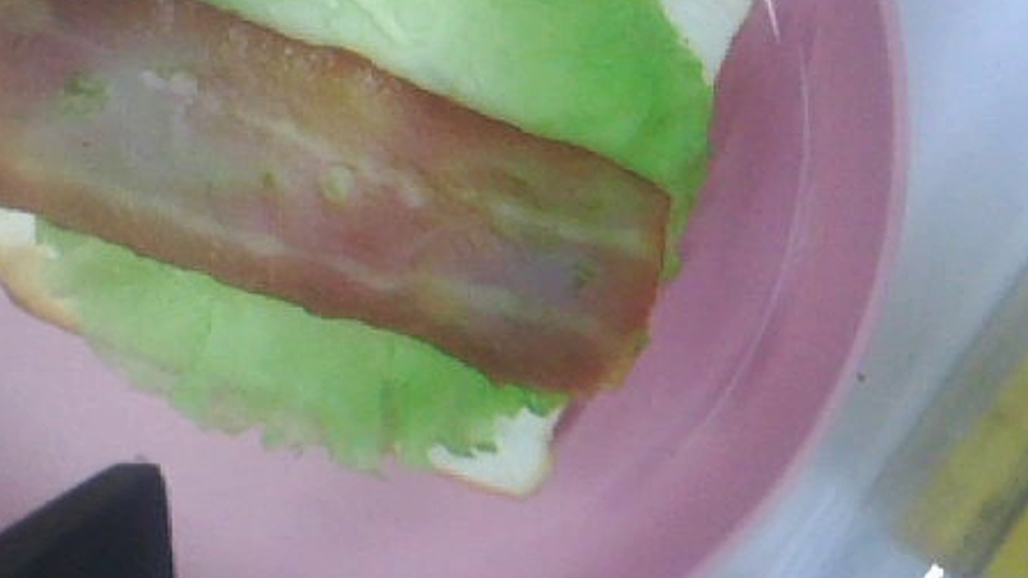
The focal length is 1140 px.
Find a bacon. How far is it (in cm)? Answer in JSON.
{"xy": [60, 90], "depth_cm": 17.9}
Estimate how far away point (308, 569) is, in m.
0.230
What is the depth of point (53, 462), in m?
0.216
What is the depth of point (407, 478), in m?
0.236
